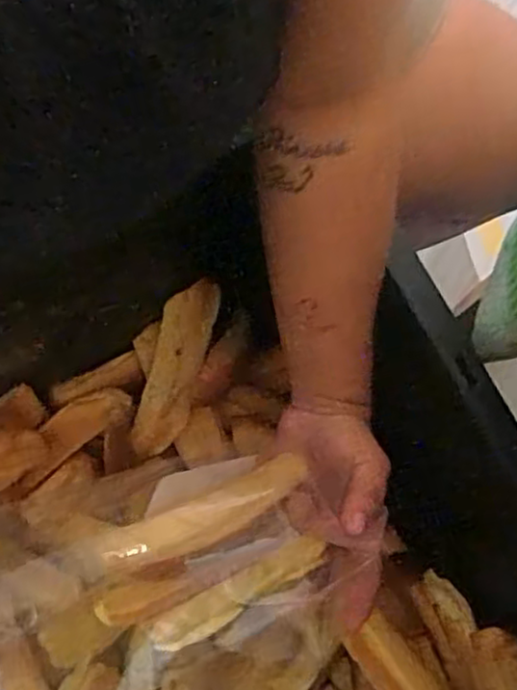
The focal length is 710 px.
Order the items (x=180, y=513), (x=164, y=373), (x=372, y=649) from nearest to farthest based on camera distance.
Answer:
(x=180, y=513)
(x=372, y=649)
(x=164, y=373)

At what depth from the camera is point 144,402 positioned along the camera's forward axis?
1.852 ft

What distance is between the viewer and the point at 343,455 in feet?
1.39

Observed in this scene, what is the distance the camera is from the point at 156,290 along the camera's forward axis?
548 millimetres

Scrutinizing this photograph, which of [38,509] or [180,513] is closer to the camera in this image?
[180,513]

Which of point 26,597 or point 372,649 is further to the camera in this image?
point 26,597

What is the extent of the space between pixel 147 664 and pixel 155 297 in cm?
29.0

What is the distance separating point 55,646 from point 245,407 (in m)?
0.24

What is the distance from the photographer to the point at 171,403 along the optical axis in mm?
555

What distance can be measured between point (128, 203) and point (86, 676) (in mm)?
356

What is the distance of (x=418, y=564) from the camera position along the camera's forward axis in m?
0.51

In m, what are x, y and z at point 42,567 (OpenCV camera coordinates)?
(-0.186, 0.190, 0.581)

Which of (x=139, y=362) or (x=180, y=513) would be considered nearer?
(x=180, y=513)

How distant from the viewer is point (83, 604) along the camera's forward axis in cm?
56.2

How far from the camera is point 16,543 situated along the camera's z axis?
0.59m

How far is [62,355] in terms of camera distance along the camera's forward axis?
556mm

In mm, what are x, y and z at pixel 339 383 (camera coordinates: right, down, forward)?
(46, 24, 438)

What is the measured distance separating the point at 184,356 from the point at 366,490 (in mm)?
208

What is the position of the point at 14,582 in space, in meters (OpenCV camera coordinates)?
(-0.208, 0.202, 0.572)

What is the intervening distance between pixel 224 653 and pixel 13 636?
0.17 meters

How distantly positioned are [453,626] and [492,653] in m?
0.03

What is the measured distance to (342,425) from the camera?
42.8 cm

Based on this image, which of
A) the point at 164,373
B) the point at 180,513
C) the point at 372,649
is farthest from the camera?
the point at 164,373
